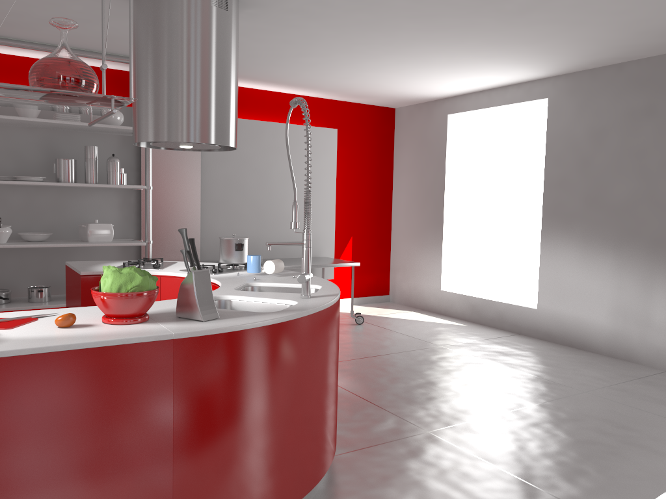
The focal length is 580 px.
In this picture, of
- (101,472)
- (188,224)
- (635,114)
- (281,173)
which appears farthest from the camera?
(281,173)

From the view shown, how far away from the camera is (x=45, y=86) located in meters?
1.83

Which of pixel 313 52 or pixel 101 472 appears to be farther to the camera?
pixel 313 52

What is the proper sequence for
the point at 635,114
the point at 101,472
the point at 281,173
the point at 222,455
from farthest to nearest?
1. the point at 281,173
2. the point at 635,114
3. the point at 222,455
4. the point at 101,472

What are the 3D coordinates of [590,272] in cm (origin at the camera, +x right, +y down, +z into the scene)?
(237, 21, 532)

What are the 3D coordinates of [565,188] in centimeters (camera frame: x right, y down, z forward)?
(223, -58, 552)

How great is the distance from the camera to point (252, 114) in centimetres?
658

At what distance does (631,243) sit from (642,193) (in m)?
0.44

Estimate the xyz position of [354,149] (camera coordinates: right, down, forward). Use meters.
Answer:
(0.27, -1.27, 7.36)

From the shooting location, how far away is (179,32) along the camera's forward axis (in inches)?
130

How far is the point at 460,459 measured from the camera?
9.87 feet

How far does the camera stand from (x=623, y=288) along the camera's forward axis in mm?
5057

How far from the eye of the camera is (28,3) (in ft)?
12.7

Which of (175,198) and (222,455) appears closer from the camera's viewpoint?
(222,455)

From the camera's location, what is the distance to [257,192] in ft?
20.9

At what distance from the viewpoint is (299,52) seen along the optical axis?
4.94 metres

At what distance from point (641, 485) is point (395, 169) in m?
5.43

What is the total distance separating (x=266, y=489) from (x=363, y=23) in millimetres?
3204

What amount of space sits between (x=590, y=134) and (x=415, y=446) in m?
3.57

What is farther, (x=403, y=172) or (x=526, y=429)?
(x=403, y=172)

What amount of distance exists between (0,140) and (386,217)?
14.9 feet

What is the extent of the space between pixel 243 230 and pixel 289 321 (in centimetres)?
420

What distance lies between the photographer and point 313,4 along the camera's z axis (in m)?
3.75
